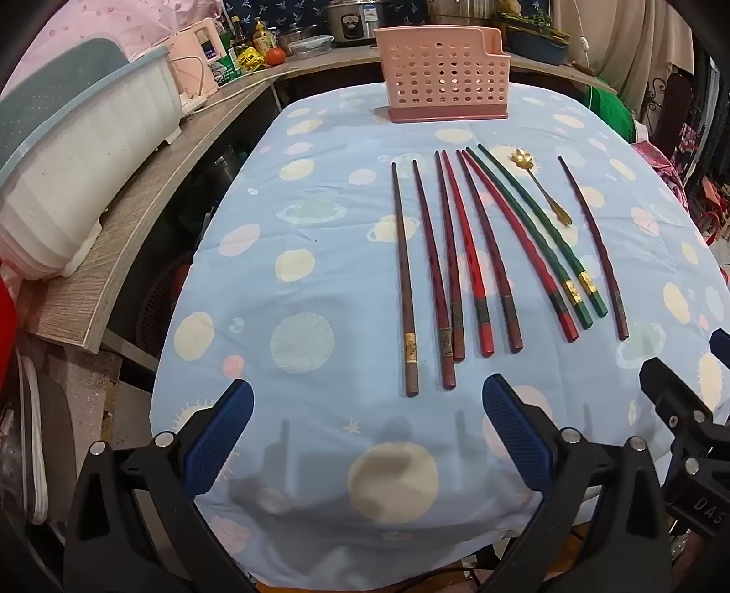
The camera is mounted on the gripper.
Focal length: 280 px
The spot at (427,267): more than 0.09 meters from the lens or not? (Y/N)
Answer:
Y
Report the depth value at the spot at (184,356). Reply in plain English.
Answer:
The range from the camera to the spot at (184,356) is 20.2 centimeters.
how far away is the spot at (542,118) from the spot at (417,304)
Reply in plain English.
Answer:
The spot at (542,118) lies at a distance from the spot at (417,304) of about 40.9 centimeters.
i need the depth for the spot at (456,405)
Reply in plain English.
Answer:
The distance between the lens and the spot at (456,405) is 15.3 centimeters.
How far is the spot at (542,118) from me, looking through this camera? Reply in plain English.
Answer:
Relative to the camera, the spot at (542,118) sits at a depth of 32.1 centimeters.
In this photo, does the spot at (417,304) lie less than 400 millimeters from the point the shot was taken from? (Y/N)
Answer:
Y
